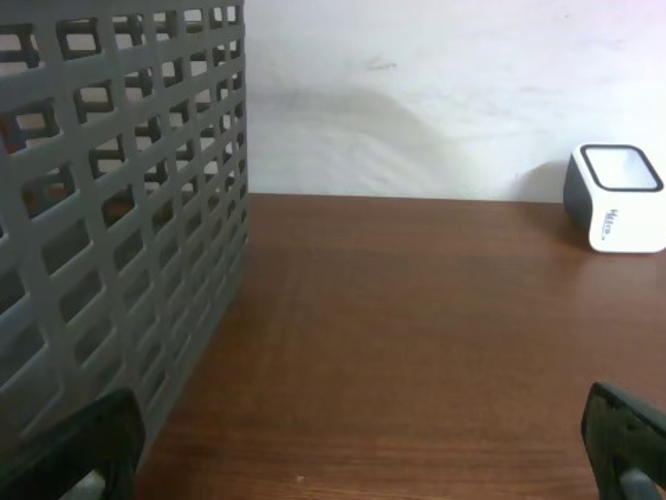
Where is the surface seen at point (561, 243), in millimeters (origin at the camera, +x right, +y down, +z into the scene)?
(259, -7, 492)

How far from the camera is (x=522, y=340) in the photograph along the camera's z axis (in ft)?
1.172

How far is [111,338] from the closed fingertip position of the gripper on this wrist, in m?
0.155

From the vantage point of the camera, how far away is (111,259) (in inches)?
7.93

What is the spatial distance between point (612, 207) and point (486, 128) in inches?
7.45

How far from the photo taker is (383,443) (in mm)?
283

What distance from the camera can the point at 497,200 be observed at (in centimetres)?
60.8

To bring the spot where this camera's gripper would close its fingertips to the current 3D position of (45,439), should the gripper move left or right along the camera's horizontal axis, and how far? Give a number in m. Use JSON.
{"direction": "left", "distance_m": 0.052}

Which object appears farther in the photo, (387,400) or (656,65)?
(656,65)

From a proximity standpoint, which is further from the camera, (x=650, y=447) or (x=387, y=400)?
(x=387, y=400)

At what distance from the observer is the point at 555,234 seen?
512 millimetres

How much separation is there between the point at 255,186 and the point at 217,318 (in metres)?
0.323

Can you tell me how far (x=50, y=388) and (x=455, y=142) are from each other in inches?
20.73

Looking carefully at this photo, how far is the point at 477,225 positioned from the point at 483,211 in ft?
0.145

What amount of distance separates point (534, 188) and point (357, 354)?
38.7 cm

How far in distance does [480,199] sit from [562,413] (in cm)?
37.1

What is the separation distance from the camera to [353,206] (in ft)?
1.980

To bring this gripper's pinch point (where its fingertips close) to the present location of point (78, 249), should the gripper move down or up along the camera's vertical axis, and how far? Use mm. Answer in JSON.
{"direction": "up", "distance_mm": 34}

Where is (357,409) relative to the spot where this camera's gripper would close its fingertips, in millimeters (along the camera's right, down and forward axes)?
(11, 75, 214)

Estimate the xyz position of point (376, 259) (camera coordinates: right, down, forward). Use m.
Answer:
(0.047, 0.010, 0.482)

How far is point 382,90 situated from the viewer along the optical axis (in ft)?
1.867

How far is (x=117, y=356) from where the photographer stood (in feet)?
0.707

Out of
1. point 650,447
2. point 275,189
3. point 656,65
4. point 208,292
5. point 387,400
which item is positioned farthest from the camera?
point 275,189

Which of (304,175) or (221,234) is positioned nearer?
(221,234)

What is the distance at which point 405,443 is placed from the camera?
282mm

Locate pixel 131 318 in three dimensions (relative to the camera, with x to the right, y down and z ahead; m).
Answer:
(-0.097, 0.033, 0.224)

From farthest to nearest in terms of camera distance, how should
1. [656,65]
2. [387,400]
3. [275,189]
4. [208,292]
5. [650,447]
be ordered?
[275,189], [656,65], [208,292], [387,400], [650,447]
